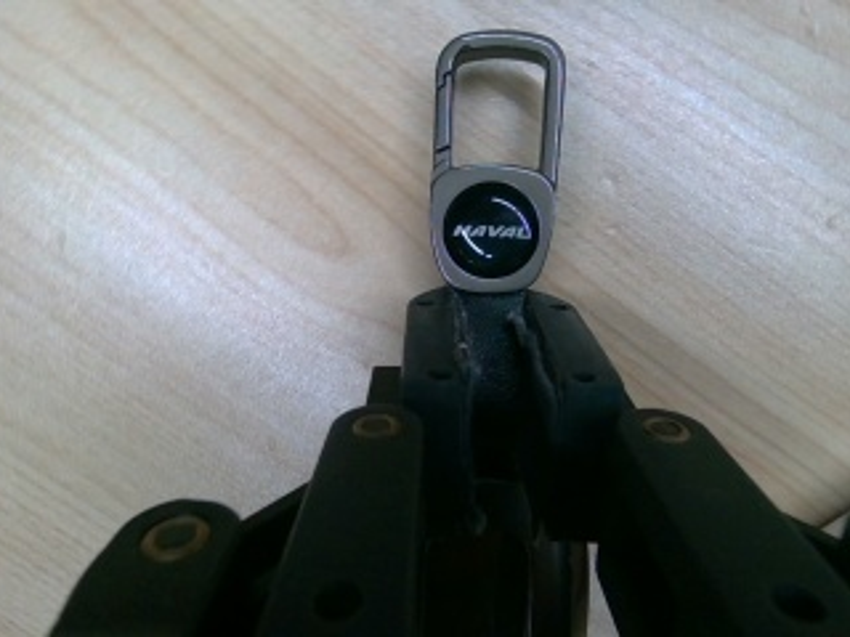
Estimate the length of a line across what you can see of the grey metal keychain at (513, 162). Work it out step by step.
Actual size ≈ 1.8 cm
Endpoints: (435, 159), (557, 164)
Size in pixels = √((557 − 435)² + (164 − 159)²) = 122 px
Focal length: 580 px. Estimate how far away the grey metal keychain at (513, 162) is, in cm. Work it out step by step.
Distance = focal length × actual size / size in pixels = 580 × 1.8 / 122 = 8.6 cm
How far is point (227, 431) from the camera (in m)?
0.116
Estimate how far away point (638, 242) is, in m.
0.109
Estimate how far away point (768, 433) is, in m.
0.112
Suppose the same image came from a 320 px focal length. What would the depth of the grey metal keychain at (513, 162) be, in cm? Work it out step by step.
Distance = focal length × actual size / size in pixels = 320 × 1.8 / 122 = 4.7 cm
